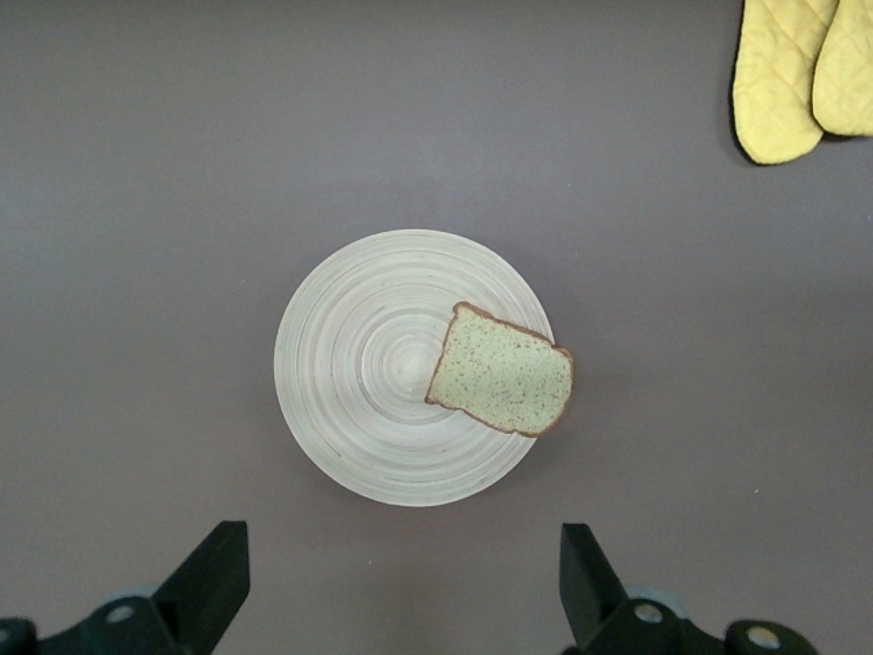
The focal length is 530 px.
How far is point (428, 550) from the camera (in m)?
0.626
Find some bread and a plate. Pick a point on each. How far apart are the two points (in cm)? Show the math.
Bread: at (501, 374), depth ~ 55.0 cm
Plate: at (364, 321), depth ~ 58.2 cm
Gap in the image plane ~ 15.6 cm
Depth gap = 58.2 - 55.0 = 3.2 cm
Total distance = sqrt(gap in the image plane**2 + depth gap**2) = sqrt(15.6**2 + 3.2**2) = 15.9 cm
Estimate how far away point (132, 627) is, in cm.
9.9
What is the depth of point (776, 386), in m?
0.588
